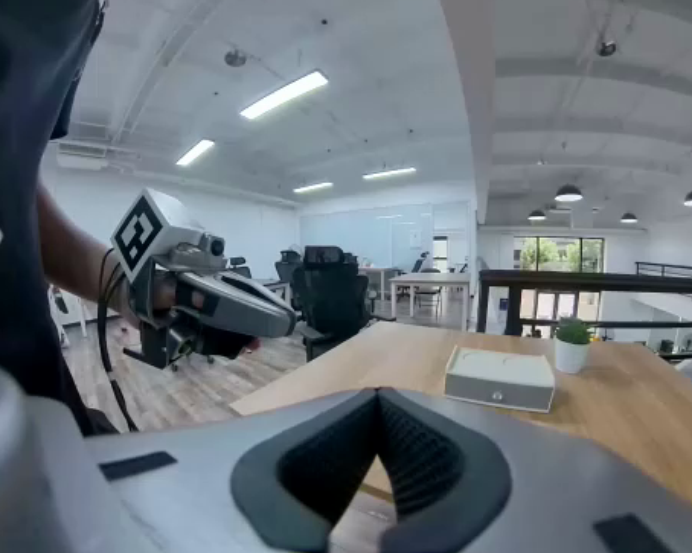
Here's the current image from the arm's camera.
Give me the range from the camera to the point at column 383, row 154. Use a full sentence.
The camera is separated from the point at column 383, row 154 by 485.4cm.
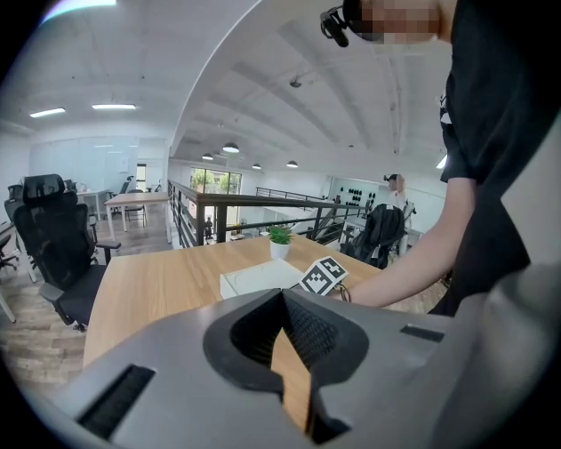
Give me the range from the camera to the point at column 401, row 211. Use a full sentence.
The camera is separated from the point at column 401, row 211 by 120.7cm.
